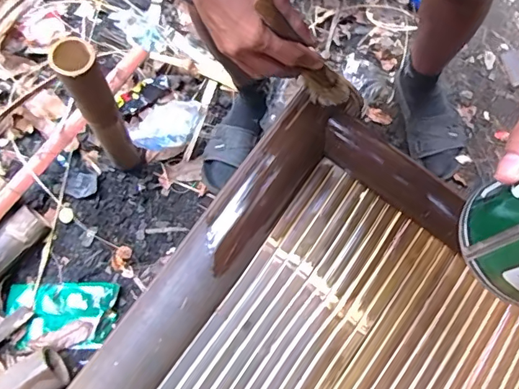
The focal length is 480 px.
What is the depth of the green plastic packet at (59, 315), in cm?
90.5
